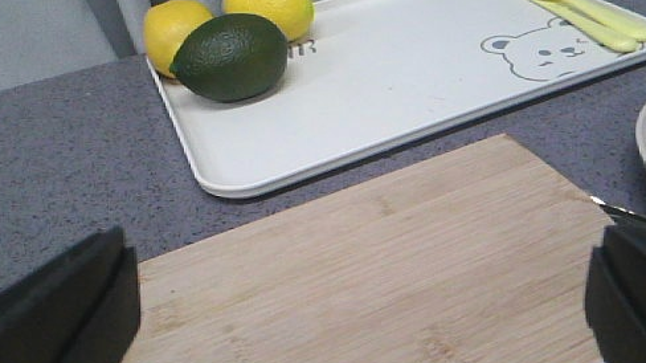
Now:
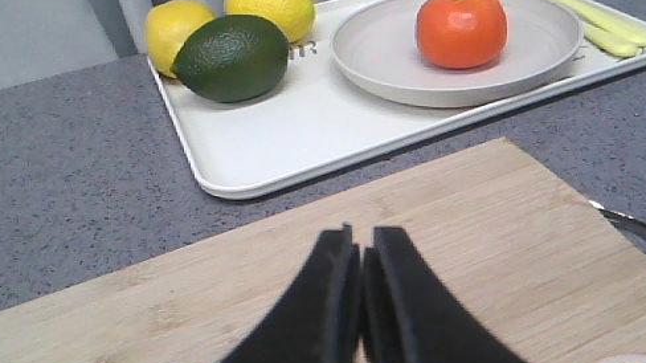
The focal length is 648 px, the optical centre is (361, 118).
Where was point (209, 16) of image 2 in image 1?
[208, 16]
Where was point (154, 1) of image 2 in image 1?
[152, 2]
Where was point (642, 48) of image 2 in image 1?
[642, 43]
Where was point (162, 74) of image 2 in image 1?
[161, 74]
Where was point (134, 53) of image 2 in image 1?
[133, 54]
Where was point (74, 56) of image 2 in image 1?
[73, 57]
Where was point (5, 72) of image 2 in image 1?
[5, 74]
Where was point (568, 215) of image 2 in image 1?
[569, 211]
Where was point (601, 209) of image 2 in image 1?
[602, 205]
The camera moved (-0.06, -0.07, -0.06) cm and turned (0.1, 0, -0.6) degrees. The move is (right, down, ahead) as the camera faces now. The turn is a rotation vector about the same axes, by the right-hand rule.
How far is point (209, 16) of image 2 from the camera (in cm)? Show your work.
Match in image 1: (208, 16)
Lens distortion: small
Corrected for the turn = (208, 16) rotated by (-0.1, 0, 0.6) degrees = (209, 16)
Shift in x = 209 - 209 = 0 px, too small to triangulate
Depth: about 53.3 cm
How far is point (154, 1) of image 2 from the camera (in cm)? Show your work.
Match in image 1: (152, 2)
Lens distortion: small
Corrected for the turn = (152, 2) rotated by (-0.1, 0, 0.6) degrees = (153, 1)
Shift in x = 153 - 154 = -1 px, too small to triangulate
Depth: about 62.5 cm
